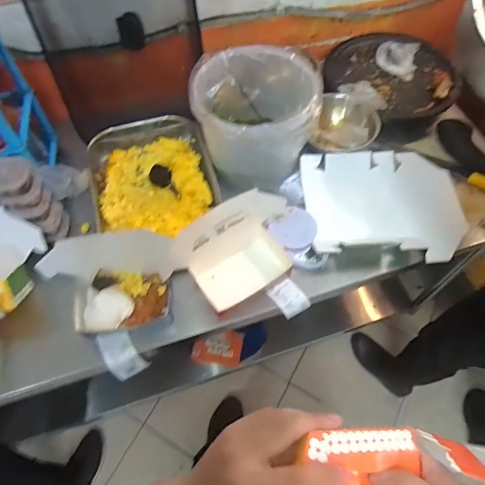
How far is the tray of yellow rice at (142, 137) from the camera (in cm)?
93.0
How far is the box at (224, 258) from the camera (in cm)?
77.9
